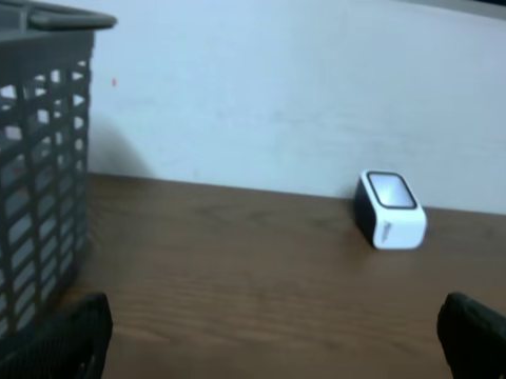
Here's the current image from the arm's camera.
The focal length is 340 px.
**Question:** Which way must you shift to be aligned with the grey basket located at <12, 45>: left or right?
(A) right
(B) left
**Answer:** B

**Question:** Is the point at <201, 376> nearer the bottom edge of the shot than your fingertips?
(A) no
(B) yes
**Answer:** B

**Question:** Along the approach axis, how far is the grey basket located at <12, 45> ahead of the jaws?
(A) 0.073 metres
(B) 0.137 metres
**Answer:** B

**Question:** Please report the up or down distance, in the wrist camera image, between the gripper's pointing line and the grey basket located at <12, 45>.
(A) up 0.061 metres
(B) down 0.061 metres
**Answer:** A

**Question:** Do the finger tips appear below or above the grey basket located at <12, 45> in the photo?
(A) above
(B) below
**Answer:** B

